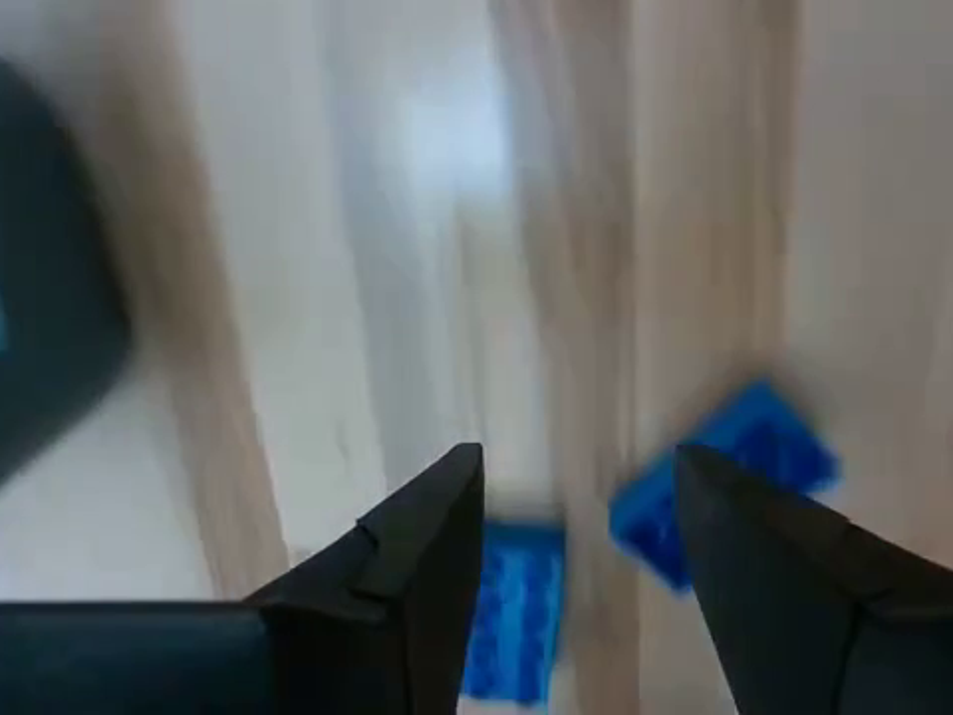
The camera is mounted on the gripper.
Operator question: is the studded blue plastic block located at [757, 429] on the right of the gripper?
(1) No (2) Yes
(2)
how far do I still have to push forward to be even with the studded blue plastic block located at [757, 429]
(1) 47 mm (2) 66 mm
(2)
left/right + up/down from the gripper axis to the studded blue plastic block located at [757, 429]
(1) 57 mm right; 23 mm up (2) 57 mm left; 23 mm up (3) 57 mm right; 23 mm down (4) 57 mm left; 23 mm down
(3)
